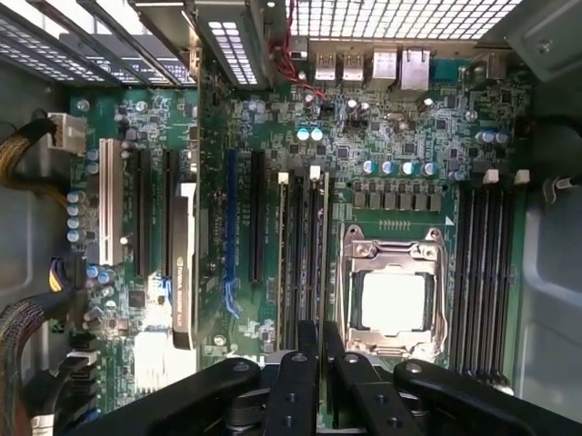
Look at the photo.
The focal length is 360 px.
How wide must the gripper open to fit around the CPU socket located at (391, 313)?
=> roughly 3.0 inches
